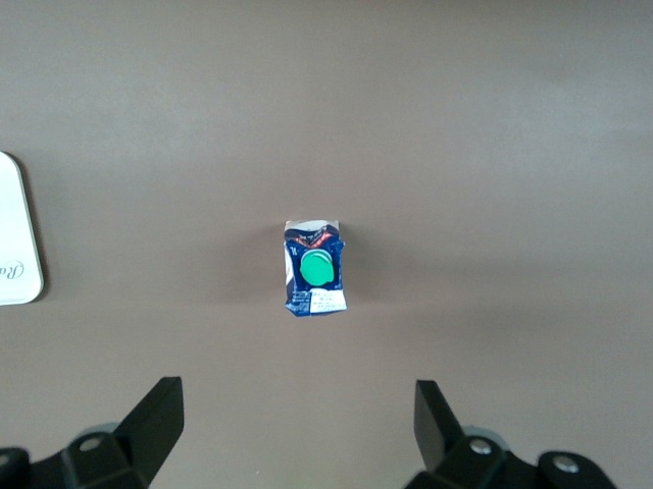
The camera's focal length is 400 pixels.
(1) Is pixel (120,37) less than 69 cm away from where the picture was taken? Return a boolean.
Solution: True
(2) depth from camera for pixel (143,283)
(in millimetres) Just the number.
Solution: 583
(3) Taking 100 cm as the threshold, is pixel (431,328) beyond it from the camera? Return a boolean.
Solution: False
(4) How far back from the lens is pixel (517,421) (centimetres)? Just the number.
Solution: 64.2
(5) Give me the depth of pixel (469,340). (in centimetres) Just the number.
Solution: 61.3
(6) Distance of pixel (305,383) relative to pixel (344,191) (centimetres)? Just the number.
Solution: 30.6
